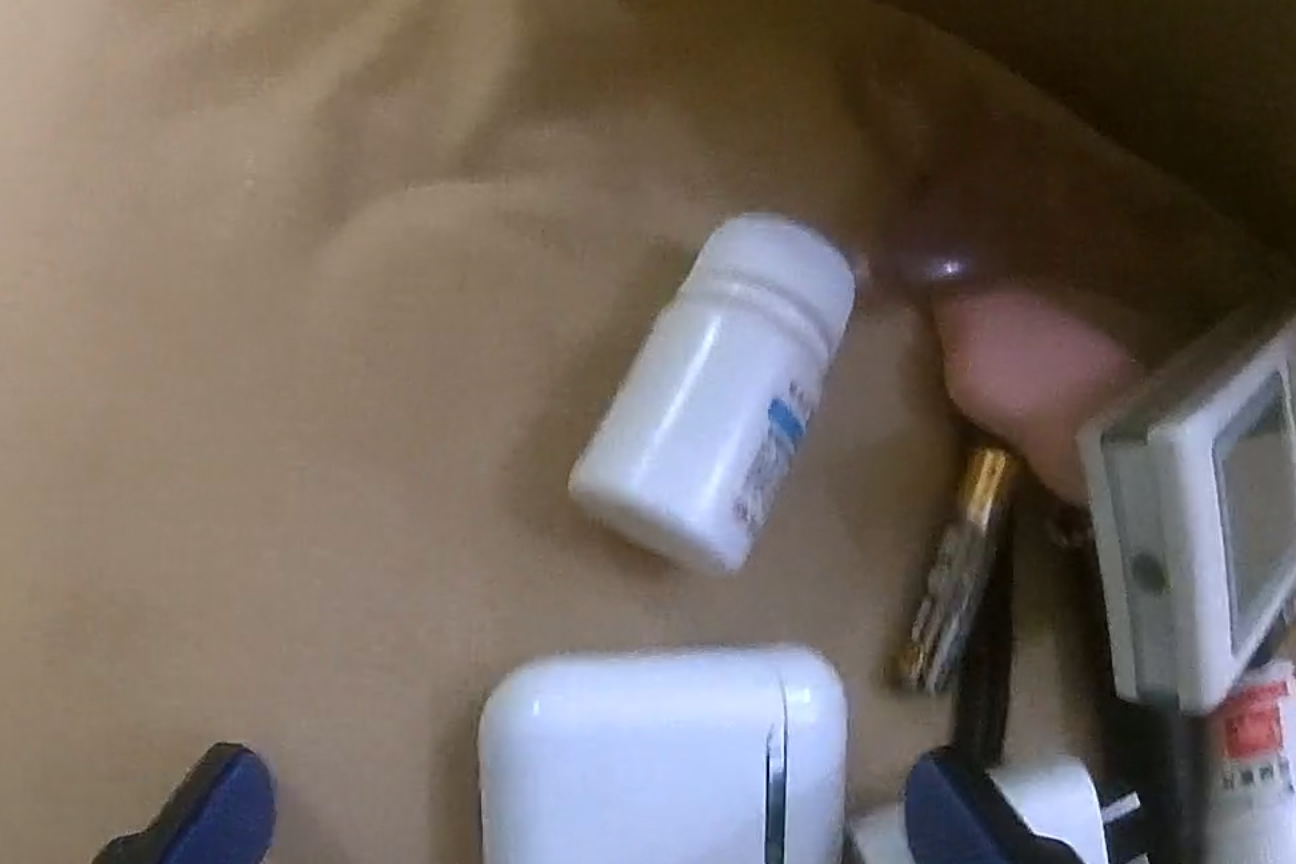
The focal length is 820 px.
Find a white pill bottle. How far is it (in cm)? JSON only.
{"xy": [712, 391], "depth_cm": 10.7}
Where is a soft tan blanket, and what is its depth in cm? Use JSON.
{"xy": [226, 304], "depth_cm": 11.9}
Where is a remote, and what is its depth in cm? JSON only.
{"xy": [1219, 491], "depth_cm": 8.9}
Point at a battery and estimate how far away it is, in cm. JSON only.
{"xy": [952, 571], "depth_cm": 12.9}
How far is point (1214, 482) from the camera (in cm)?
8.8
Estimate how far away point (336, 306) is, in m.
0.121
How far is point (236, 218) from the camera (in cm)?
11.9
